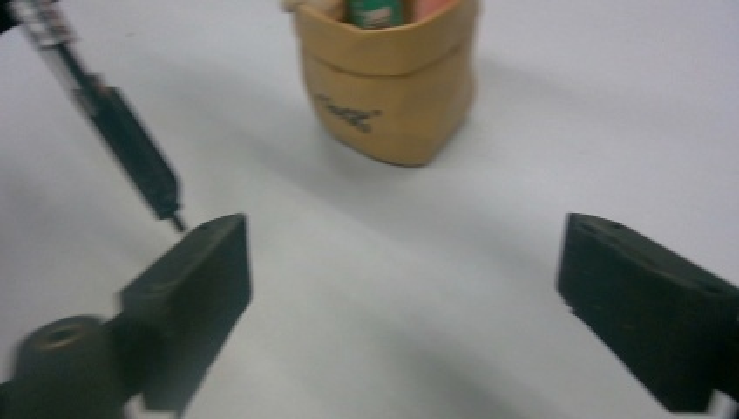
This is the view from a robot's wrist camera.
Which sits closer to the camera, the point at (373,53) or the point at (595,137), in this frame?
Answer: The point at (373,53) is closer to the camera.
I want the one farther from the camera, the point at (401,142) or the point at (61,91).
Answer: Probably the point at (61,91).
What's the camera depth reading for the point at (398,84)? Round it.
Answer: Roughly 14 cm from the viewpoint.
